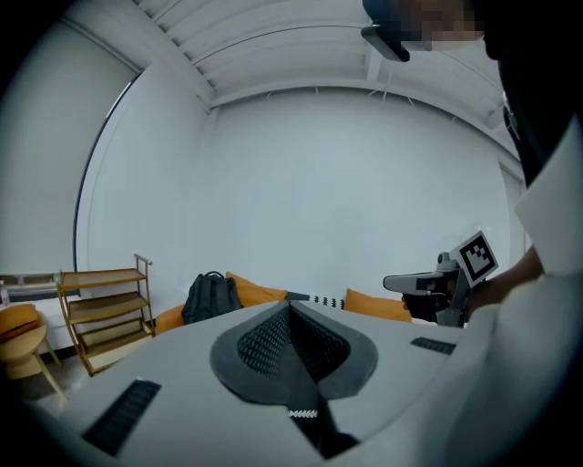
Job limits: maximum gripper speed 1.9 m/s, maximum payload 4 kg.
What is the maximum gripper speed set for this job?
1.9 m/s
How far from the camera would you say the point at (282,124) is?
Around 1188mm.
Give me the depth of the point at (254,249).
I'd estimate 1171mm.
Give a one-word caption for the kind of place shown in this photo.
Indoors
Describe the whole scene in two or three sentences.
A wide-angle view looks across a pale surface with a dark gripper in the foreground, toward a large white wall. A wooden tiered shelf, a dark backpack and orange cushions sit toward the back. On the right, a person in dark clothing is by a handheld device with a black-and-white square marker.
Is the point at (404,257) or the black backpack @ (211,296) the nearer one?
Closer: the black backpack @ (211,296)
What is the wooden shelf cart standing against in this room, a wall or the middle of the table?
The wooden shelf cart stands near the white wall.
